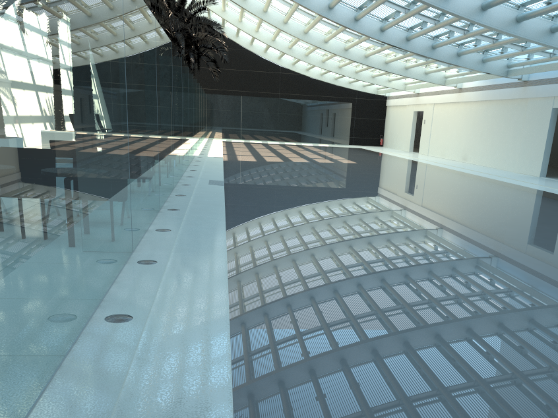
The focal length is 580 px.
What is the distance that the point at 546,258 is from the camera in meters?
7.11

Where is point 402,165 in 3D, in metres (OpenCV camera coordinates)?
(4.82, -1.65, 22.94)

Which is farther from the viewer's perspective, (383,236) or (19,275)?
(383,236)

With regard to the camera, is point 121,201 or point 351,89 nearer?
point 121,201

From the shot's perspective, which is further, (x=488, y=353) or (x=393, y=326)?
(x=393, y=326)

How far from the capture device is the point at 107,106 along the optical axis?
16.2ft

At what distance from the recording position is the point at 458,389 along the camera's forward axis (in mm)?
3264

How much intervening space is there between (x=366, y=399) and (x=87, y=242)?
2225 millimetres

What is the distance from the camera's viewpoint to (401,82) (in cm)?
3342

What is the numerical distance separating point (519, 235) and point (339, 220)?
274 cm

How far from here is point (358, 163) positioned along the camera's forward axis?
75.7 ft

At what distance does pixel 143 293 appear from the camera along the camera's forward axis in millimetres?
4746

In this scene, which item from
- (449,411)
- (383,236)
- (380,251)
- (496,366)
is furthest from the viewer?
(383,236)

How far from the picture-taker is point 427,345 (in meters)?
3.97

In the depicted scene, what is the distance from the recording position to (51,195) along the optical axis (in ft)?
10.7

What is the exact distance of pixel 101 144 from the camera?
4639 mm

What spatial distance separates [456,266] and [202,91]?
25013mm

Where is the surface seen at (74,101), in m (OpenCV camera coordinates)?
(-1.28, -0.65, 3.83)

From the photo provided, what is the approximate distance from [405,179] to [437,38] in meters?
6.73

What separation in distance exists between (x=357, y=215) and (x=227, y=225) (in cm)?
260

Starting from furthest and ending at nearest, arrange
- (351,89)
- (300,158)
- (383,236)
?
1. (351,89)
2. (300,158)
3. (383,236)

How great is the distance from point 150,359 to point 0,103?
167 centimetres

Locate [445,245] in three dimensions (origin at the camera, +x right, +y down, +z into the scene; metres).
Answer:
(2.21, 0.48, 7.60)
